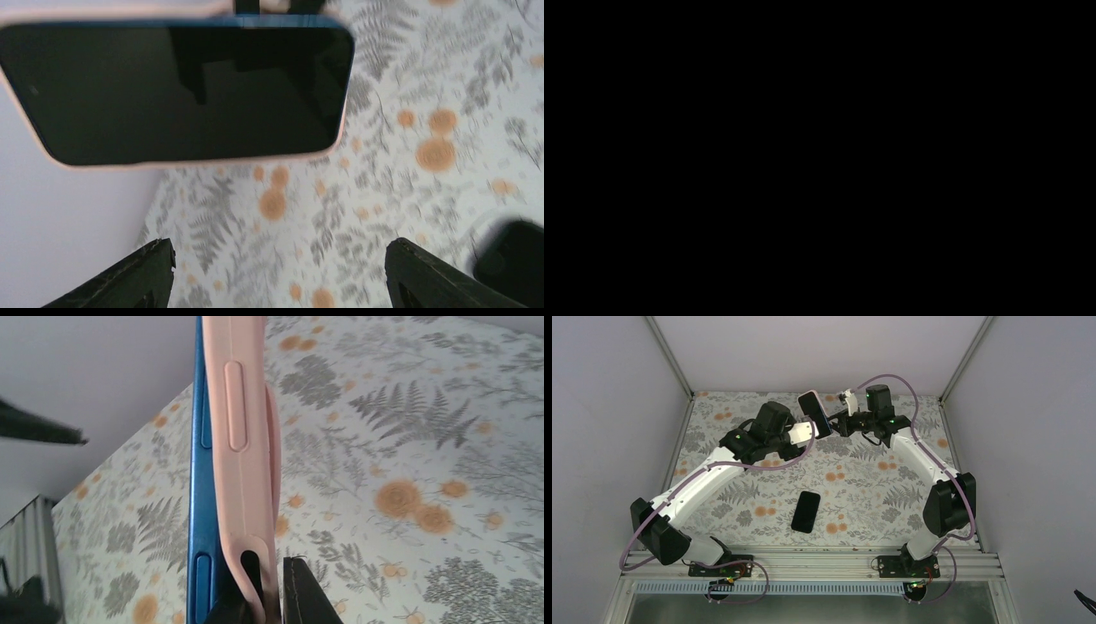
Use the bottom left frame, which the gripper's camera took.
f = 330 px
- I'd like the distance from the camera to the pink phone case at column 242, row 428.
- Somewhere near 6.5 cm.
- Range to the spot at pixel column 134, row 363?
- The depth is 63.5 cm.
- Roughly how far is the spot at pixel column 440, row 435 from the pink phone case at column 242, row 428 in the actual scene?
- Looks like 37.0 cm.
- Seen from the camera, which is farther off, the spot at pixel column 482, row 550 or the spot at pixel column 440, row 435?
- The spot at pixel column 440, row 435 is further away.
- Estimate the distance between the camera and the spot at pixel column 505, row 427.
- Its depth is about 35.0 cm.
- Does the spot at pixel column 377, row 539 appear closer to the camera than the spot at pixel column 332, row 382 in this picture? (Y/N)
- Y
